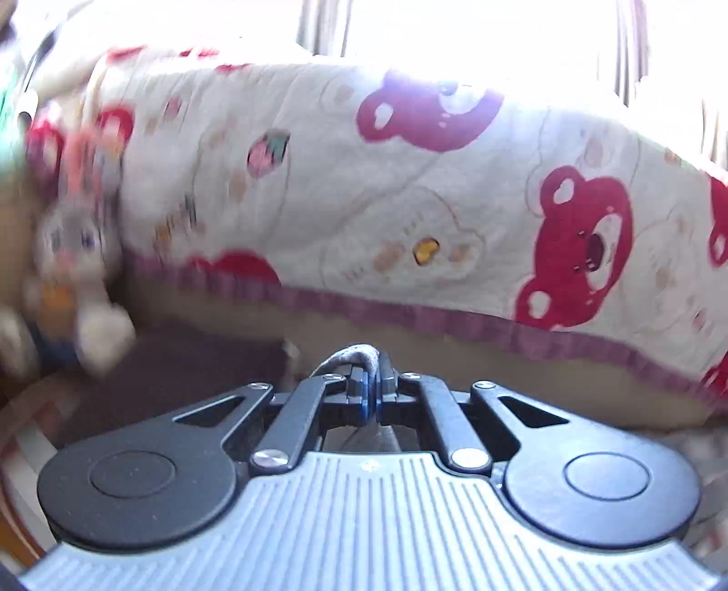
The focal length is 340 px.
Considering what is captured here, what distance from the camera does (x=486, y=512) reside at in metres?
0.05

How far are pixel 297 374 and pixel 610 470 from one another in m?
0.58

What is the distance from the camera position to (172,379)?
0.43 metres

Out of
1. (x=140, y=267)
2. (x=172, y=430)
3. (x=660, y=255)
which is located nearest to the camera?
(x=172, y=430)

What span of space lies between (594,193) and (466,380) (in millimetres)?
371

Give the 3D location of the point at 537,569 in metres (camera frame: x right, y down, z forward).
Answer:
(0.025, 0.041, 0.035)

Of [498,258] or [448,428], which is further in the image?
[498,258]

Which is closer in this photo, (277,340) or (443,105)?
(443,105)

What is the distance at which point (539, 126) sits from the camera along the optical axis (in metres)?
0.40

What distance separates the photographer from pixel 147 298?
627 millimetres

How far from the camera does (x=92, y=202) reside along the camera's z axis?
497 mm

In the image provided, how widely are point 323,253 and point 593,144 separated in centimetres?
45.5

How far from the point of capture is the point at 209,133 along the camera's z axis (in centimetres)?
48.1

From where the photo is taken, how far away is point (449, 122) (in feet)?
1.40

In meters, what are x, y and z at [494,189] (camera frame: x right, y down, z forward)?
(0.174, -0.157, 0.441)

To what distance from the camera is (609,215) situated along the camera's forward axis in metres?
0.41

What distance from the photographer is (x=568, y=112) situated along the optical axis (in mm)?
386

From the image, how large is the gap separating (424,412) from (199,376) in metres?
0.45

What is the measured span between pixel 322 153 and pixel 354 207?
9.6 centimetres

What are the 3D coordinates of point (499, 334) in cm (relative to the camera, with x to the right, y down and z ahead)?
(20.0, 5.4, 50.6)

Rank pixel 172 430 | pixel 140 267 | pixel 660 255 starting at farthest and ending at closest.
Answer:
pixel 140 267, pixel 660 255, pixel 172 430

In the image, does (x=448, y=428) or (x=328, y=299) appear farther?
(x=328, y=299)

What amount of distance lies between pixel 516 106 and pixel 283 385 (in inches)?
21.94
